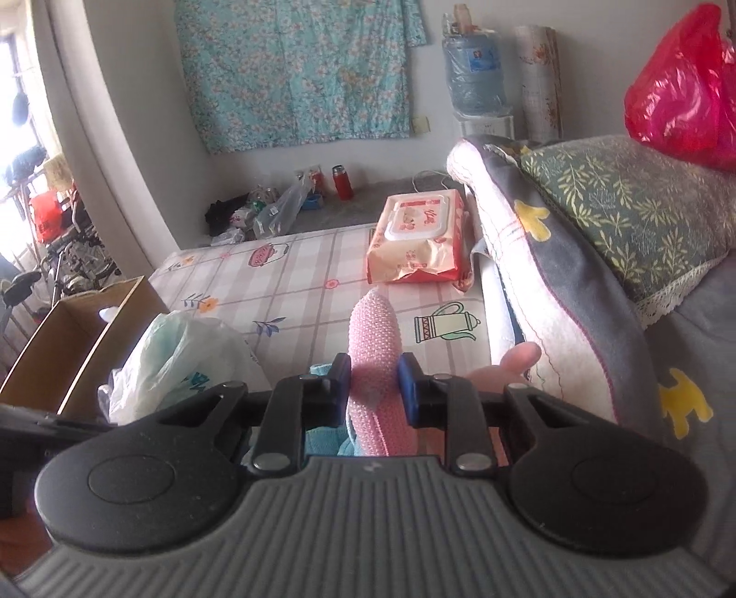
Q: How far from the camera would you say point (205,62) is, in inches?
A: 58.0 in
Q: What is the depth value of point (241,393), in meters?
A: 0.081 m
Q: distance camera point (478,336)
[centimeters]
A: 34.7 cm
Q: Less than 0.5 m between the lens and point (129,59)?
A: Nope
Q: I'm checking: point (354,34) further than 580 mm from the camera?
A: Yep
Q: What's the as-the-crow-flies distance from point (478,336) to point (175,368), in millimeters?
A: 302 mm
